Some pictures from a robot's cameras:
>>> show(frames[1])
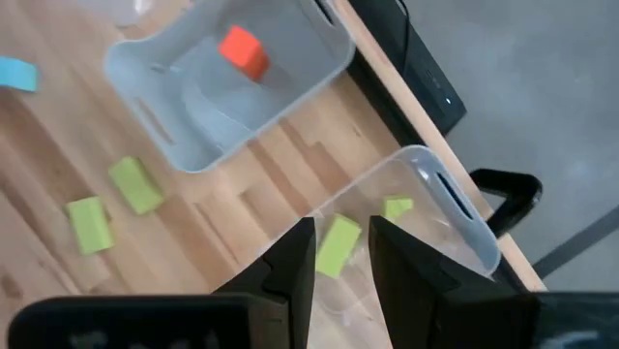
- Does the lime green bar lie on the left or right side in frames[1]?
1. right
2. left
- 2.
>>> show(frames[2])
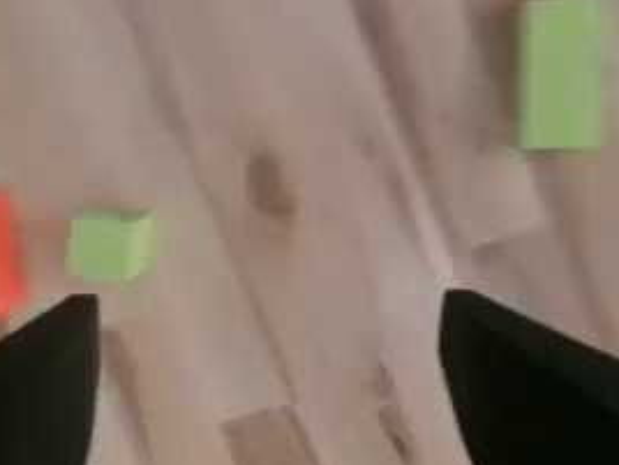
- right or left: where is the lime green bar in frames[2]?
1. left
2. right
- 1.
